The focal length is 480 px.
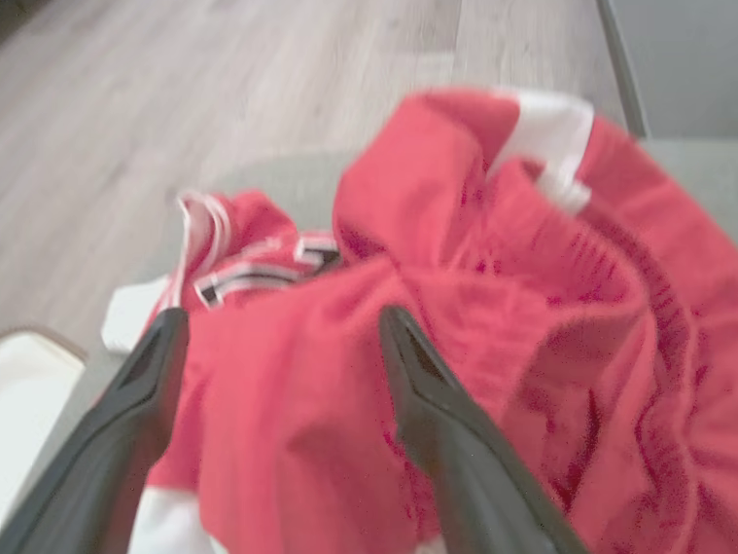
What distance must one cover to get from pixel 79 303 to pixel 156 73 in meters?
0.73

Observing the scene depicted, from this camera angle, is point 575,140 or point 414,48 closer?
point 575,140

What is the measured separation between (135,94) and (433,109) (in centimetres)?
122.3

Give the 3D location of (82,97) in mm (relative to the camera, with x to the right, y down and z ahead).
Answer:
(-764, -486, 1164)

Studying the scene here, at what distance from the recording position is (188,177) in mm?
925

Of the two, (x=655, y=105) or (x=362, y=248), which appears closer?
(x=362, y=248)

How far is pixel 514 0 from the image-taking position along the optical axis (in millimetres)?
1178

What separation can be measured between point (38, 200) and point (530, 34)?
112.4 cm

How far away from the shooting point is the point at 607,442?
152mm

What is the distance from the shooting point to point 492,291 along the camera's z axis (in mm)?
123

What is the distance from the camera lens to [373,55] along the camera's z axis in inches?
43.55

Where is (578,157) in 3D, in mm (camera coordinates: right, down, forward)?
(80, -46, 201)

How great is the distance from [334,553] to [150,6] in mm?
1808

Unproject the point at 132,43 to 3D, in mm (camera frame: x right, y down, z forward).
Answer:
(-696, -700, 1315)

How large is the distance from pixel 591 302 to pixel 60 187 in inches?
43.69

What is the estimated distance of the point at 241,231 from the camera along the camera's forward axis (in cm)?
20.4

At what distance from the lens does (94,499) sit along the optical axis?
0.186ft

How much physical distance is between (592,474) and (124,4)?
1.90m

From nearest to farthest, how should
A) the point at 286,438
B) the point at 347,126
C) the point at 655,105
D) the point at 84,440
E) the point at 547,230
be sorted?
the point at 84,440, the point at 286,438, the point at 547,230, the point at 655,105, the point at 347,126

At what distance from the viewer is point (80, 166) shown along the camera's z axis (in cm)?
97.9

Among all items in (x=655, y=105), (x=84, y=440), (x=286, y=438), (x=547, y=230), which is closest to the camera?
(x=84, y=440)

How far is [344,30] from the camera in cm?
119.1

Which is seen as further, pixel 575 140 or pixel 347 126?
pixel 347 126
